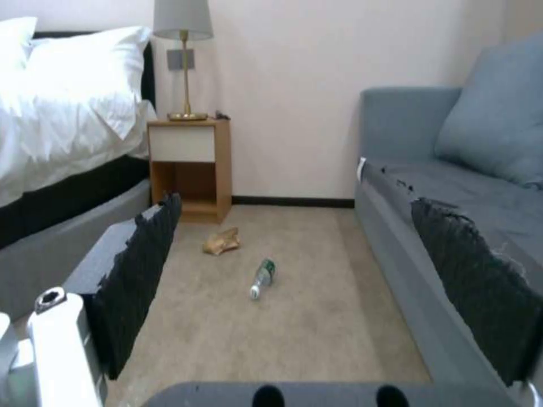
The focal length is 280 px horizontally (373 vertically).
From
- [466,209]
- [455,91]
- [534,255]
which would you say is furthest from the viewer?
[455,91]

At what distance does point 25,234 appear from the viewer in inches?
34.99

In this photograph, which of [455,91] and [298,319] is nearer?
[298,319]

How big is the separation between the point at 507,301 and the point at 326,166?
174.6cm

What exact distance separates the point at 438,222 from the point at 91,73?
1794 mm

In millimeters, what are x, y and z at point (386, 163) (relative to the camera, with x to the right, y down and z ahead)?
(515, -139, 1231)

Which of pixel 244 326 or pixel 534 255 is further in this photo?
pixel 244 326

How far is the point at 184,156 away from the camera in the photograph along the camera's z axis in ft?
4.956

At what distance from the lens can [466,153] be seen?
1192mm

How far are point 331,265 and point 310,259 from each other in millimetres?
96

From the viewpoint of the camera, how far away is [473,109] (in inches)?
48.10

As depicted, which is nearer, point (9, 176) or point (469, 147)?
point (9, 176)

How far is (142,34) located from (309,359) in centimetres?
168.2

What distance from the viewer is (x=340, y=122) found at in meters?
1.720

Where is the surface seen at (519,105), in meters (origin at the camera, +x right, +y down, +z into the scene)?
(0.916, -0.276, 1.003)

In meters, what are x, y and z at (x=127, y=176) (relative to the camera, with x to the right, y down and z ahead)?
(-0.735, -0.107, 1.389)

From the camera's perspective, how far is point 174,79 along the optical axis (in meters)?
1.764

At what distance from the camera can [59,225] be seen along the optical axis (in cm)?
99.0

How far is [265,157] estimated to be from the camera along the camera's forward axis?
71.33 inches

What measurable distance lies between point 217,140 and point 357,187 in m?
0.823

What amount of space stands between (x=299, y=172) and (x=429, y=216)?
1.713 m

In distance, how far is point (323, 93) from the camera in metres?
1.698

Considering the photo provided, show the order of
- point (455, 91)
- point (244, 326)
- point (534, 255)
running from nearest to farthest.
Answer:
point (534, 255) → point (244, 326) → point (455, 91)
